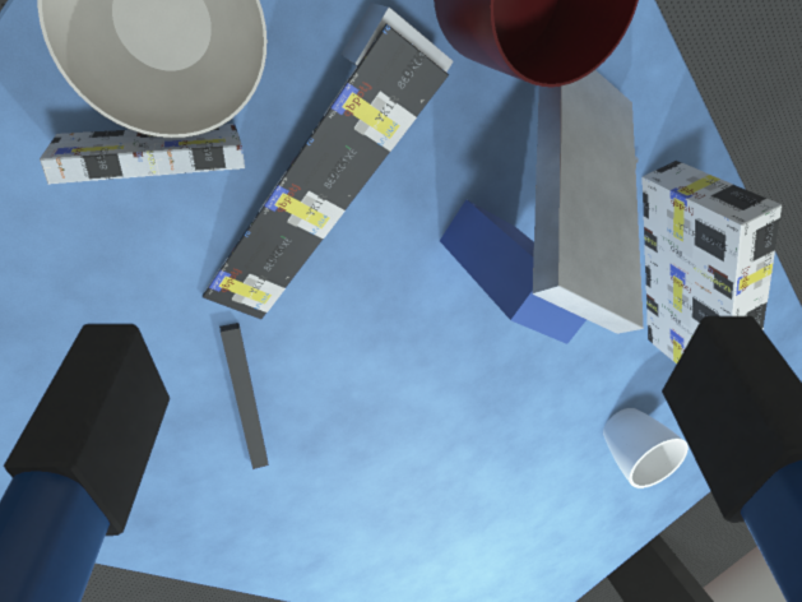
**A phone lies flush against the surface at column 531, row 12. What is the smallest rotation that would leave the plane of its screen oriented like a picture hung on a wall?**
90 deg

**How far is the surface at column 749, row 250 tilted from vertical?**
90 deg

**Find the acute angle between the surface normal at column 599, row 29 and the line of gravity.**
90 deg

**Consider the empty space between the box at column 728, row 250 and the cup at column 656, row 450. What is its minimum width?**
94 mm

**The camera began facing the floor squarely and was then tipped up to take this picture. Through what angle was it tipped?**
38 deg

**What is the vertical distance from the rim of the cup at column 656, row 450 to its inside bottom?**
61 mm

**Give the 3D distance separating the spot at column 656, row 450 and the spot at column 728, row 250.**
340 mm

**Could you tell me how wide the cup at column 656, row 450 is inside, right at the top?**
72 mm

